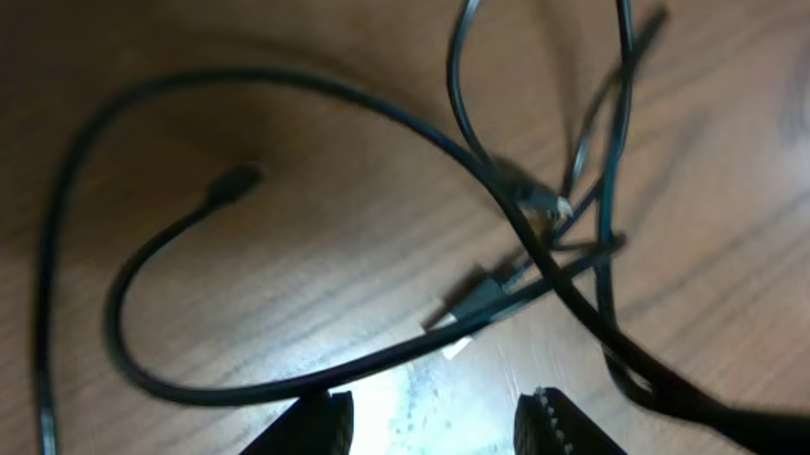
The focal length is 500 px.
Input: How far should the end effector advance along its axis to be level with the small plug @ [228, 187]?
(1) 0.084 metres
(2) 0.126 metres
Output: (1) 0.084 metres
Input: Does the small plug @ [228, 187] lie left or right of the jaws?
(1) right
(2) left
Output: (2) left
Input: For pointing straight at the small plug @ [228, 187], is the needed shift up or down in the camera frame?
(1) down
(2) up
Output: (2) up
